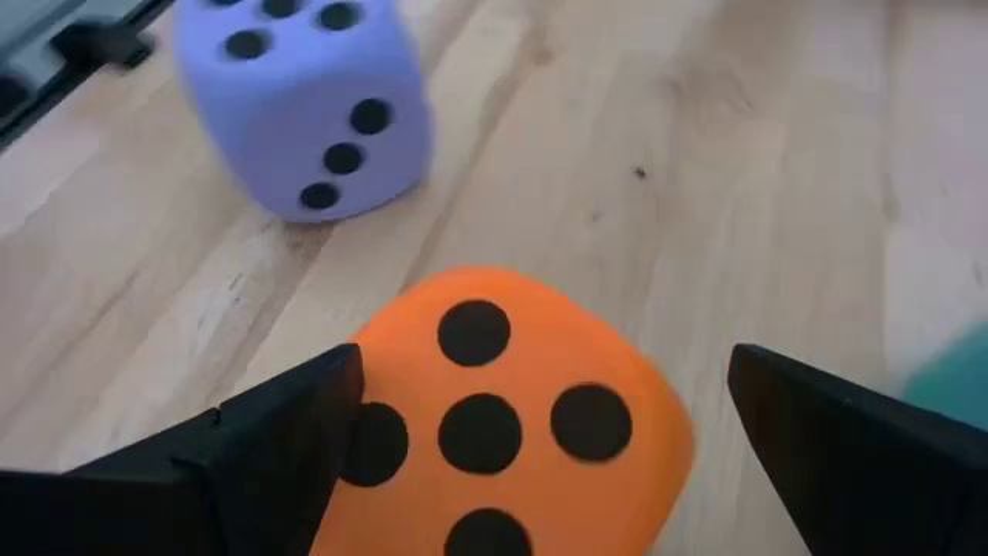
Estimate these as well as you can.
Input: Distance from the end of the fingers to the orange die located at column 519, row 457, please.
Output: roughly 0.024 meters
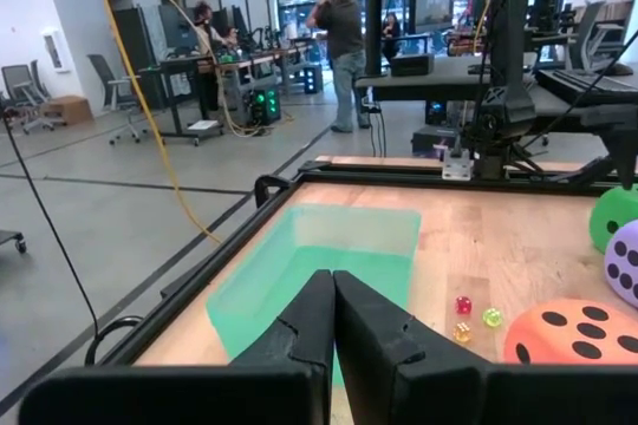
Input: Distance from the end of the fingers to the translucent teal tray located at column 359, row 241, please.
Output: roughly 0.447 meters
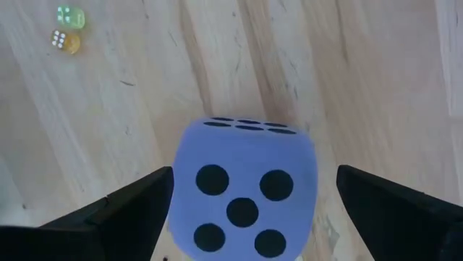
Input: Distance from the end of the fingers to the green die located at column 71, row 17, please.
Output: roughly 0.185 meters
